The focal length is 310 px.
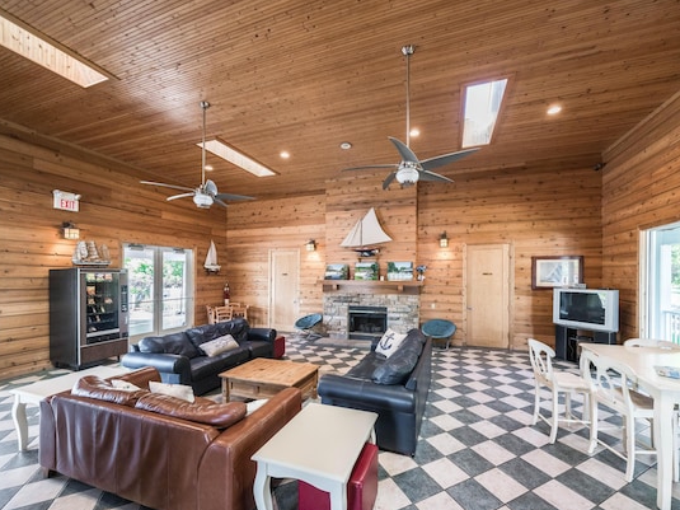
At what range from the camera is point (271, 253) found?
26.4ft

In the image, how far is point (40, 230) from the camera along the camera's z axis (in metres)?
4.84

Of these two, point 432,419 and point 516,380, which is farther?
point 516,380

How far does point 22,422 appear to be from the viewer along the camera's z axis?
8.79 feet

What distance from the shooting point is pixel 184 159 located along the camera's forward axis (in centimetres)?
576

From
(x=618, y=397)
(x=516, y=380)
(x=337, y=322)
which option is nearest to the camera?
(x=618, y=397)

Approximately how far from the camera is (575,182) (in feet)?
18.1

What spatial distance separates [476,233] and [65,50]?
252 inches

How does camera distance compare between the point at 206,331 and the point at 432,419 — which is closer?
the point at 432,419

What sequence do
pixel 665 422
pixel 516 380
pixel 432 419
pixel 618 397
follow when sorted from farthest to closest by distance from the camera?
pixel 516 380 > pixel 432 419 > pixel 618 397 > pixel 665 422

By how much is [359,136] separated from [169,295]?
18.0 feet

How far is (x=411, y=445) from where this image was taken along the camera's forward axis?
2501 mm

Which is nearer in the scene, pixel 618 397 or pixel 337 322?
pixel 618 397

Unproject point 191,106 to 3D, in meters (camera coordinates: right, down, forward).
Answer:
(-1.83, -1.85, 3.89)

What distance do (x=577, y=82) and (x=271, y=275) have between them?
273 inches

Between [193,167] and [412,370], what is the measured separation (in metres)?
5.63

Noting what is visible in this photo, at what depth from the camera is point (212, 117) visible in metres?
4.15

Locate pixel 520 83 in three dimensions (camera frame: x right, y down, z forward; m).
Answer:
(1.97, -1.86, 3.21)

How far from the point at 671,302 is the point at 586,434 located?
2.47m

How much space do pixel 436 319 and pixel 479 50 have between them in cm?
481

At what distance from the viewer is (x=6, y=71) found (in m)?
3.35

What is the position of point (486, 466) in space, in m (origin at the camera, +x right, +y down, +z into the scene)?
(1.17, 1.67, 2.40)

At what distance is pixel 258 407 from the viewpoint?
2.17 m
